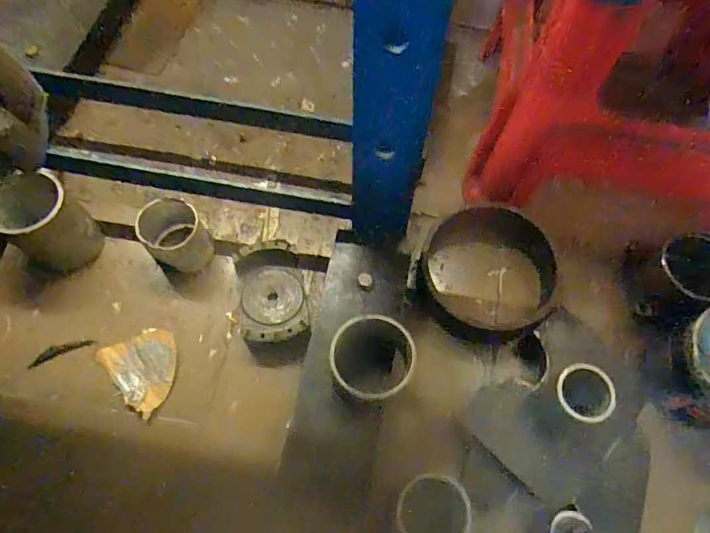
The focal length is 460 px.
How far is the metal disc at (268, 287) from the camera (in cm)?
58.7
